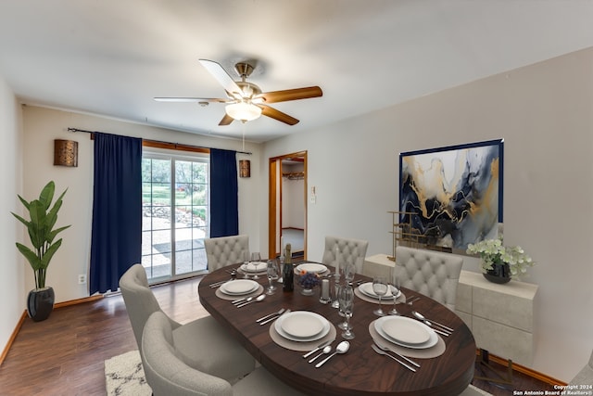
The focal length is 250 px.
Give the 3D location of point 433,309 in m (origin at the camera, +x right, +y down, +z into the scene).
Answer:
(0.79, 0.64, 1.42)

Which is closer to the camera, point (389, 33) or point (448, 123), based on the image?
point (389, 33)

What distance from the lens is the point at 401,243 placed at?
2.90 metres

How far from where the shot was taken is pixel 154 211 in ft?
13.1

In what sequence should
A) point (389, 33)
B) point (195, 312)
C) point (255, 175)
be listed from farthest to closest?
point (255, 175) → point (195, 312) → point (389, 33)

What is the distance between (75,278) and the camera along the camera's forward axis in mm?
3293

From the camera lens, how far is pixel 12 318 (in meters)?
2.50

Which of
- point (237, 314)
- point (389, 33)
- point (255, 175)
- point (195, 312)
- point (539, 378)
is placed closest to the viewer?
point (237, 314)

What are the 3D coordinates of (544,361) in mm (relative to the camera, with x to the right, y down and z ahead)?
(1999, 1315, 1980)

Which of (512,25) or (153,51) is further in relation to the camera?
(153,51)

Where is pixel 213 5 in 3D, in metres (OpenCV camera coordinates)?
(-0.48, -1.11, 1.41)

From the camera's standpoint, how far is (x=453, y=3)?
1404 mm

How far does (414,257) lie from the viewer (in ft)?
6.61

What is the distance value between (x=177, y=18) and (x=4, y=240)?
8.57 ft

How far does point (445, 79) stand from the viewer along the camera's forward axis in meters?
2.31

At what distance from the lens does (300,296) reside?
5.32 feet

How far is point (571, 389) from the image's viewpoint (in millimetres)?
827

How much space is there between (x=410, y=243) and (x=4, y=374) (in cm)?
389

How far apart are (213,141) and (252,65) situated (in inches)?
109

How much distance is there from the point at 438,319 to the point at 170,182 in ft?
13.6

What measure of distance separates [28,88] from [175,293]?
2.96 m

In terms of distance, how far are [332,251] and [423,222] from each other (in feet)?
3.47

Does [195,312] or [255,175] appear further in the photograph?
[255,175]
